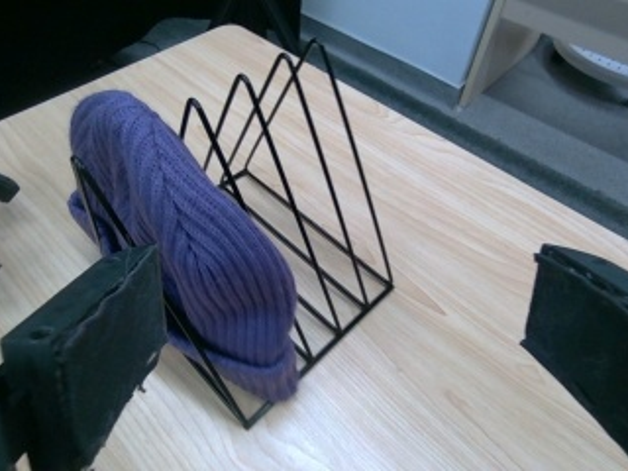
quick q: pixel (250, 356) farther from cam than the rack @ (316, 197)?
nope
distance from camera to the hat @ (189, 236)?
19.8cm
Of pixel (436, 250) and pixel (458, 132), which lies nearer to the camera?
pixel (436, 250)
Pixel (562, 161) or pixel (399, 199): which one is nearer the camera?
pixel (399, 199)
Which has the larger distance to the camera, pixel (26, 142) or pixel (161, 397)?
pixel (26, 142)
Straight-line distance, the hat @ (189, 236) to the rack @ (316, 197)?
23.0cm
